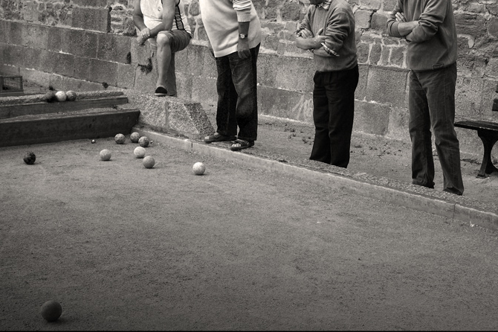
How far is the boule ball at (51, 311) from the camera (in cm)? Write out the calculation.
Edge pixels: (40, 311), (62, 311)
Real size ≈ 8.3 cm
Size in pixels = 62 - 40 = 22 px
Focal length ≈ 720 px
Depth = focal length * real size / size in pixels = 720 * 8.3 / 22 = 271.6 cm
